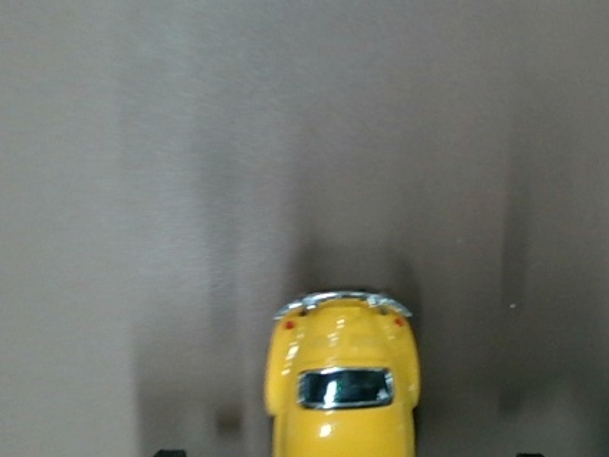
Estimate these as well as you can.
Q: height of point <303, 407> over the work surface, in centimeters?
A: 3.0 centimetres
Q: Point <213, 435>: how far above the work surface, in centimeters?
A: 0.0 centimetres
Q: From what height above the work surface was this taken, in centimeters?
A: 16.1 centimetres
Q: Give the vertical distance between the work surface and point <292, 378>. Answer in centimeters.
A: 2.5 centimetres
